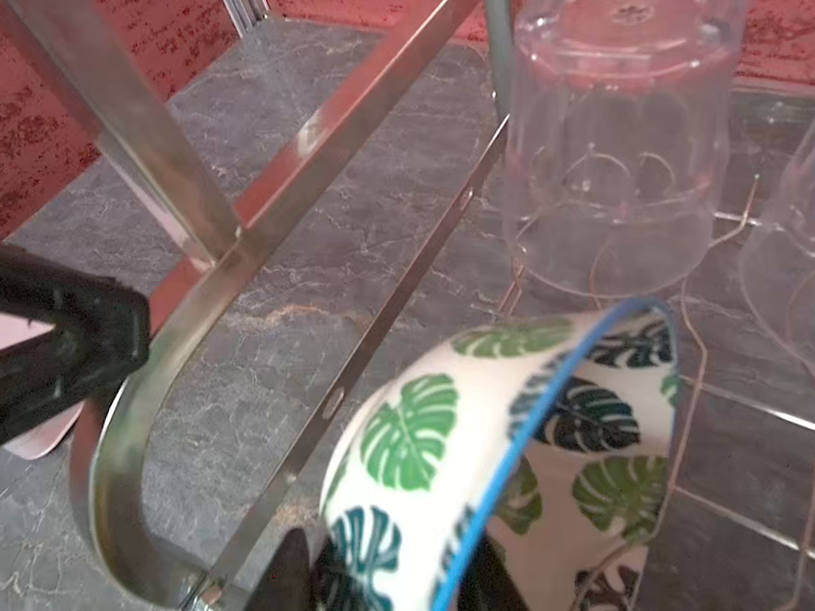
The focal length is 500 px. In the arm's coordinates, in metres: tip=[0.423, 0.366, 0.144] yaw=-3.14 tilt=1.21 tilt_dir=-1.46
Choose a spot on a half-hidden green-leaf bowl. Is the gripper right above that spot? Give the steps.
Half-hidden green-leaf bowl: pixel (414, 427)
Going straight down, the gripper lands at: (371, 558)
Error right in the image: about 0.014 m
Error up in the image: about 0.012 m
Image right, in the arm's axes = (cos(yaw), sin(yaw)) = (cos(-3.14), sin(-3.14)) = (-1.000, -0.002)
Image up, in the arm's axes = (-sin(yaw), cos(yaw)) = (0.002, -1.000)
Move = error right * image right + error up * image up = 0.014 * (-1.000, -0.002) + 0.012 * (0.002, -1.000) = (-0.014, -0.012) m
Target = tip + move = (0.423, 0.366) + (-0.014, -0.012) = (0.409, 0.354) m
Distance to move = sqrt((-0.014)^2 + (-0.012)^2) = 0.018 m
Lined up (within 0.02 m)? 0.018 < 0.02, so yes
